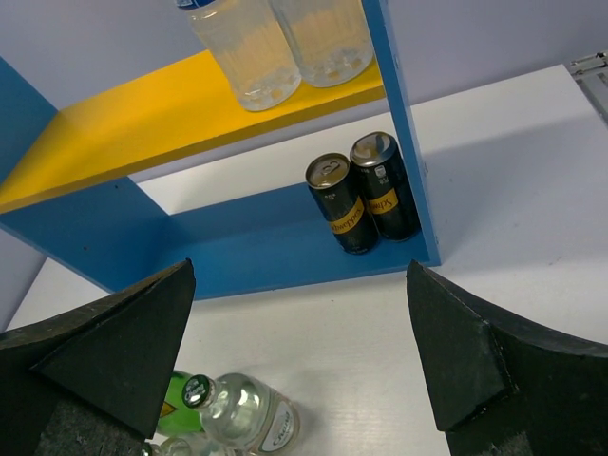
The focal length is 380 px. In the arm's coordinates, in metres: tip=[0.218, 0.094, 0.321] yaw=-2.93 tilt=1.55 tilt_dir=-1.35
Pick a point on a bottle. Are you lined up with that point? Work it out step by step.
Bottle: pixel (245, 415)
Spot straight below the gripper: (427, 424)
Gap right in the picture: about -0.144 m
Gap up in the picture: about -0.004 m
Picture right, in the arm's axes = (cos(yaw), sin(yaw)) = (cos(-2.93), sin(-2.93)) = (-0.978, -0.210)
Picture up, in the arm's axes = (-sin(yaw), cos(yaw)) = (0.210, -0.978)
Move = gap right * picture right + gap up * picture up = -0.144 * (-0.978, -0.210) + (-0.004) * (0.210, -0.978) = (0.140, 0.034) m
Goal = tip + move = (0.218, 0.094) + (0.140, 0.034) = (0.358, 0.128) m
Length of the move = sqrt(0.140^2 + 0.034^2) = 0.144 m
Lined up (within 0.02 m)? 0.144 >= 0.02, so no
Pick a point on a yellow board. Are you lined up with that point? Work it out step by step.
Yellow board: pixel (178, 111)
Spot straight below the gripper: (427, 424)
Gap right in the picture: about -0.168 m
Gap up in the picture: about 0.261 m
Picture right, in the arm's axes = (cos(yaw), sin(yaw)) = (cos(-2.93), sin(-2.93)) = (-0.978, -0.210)
Picture up, in the arm's axes = (-sin(yaw), cos(yaw)) = (0.210, -0.978)
Move = gap right * picture right + gap up * picture up = -0.168 * (-0.978, -0.210) + 0.261 * (0.210, -0.978) = (0.219, -0.220) m
Goal = tip + move = (0.218, 0.094) + (0.219, -0.220) = (0.437, -0.126) m
Length of the move = sqrt(0.219^2 + (-0.220)^2) = 0.310 m
Lined up (within 0.02 m)? 0.310 >= 0.02, so no
